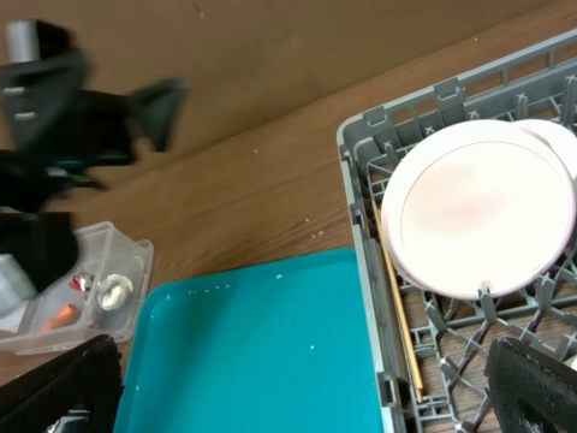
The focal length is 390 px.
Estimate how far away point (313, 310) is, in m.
0.527
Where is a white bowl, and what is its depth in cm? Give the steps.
Pixel: (480, 206)
Edges: (382, 209), (575, 209)
Span in pixels = 575 - 382 = 193 px
Physical span ≈ 17.2 cm
Distance = focal length * physical span / span in pixels = 390 * 17.2 / 193 = 34.8 cm
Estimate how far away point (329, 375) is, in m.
0.475
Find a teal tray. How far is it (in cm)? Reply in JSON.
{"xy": [250, 362], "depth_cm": 53.2}
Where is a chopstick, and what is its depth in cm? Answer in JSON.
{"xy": [410, 354], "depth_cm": 42.7}
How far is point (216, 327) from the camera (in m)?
0.585
